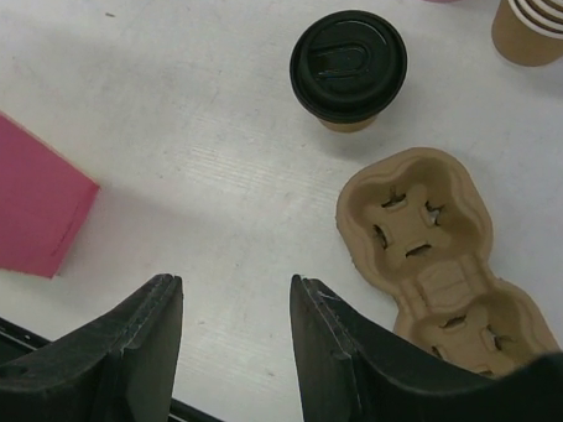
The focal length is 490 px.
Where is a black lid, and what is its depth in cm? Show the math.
Pixel: (350, 55)
Edges: (348, 11), (348, 123)
Size in pixels = 123 − 11 = 112 px
Real size ≈ 8.5 cm
Depth = focal length × real size / size in pixels = 490 × 8.5 / 112 = 37.2 cm
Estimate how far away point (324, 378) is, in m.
0.086
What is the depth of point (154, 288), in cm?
12.0
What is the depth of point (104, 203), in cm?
50.3
